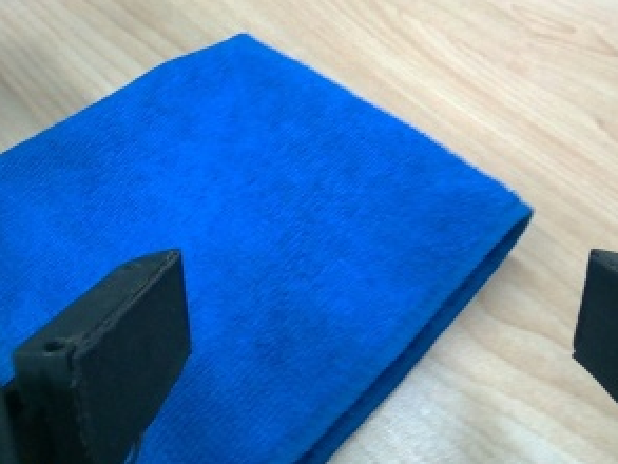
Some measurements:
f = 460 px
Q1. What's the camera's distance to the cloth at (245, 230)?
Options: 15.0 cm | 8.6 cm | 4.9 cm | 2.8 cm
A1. 15.0 cm

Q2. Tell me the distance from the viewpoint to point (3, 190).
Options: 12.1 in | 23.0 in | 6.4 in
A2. 6.4 in

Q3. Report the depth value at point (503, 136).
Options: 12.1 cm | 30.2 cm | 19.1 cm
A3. 19.1 cm

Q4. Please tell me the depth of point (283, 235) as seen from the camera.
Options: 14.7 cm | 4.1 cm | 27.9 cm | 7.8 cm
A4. 14.7 cm

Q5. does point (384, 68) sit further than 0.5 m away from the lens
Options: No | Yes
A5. No

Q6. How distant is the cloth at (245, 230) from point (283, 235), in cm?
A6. 1.3 cm

